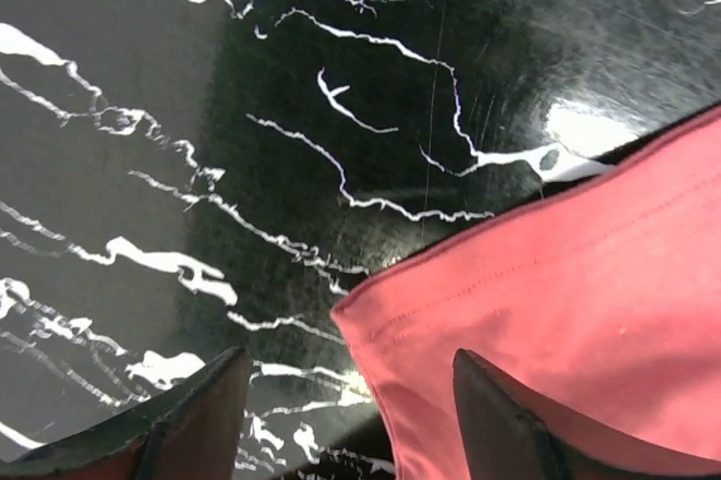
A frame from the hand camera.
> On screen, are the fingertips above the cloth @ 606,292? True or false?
false
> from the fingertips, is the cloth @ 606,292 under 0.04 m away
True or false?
false
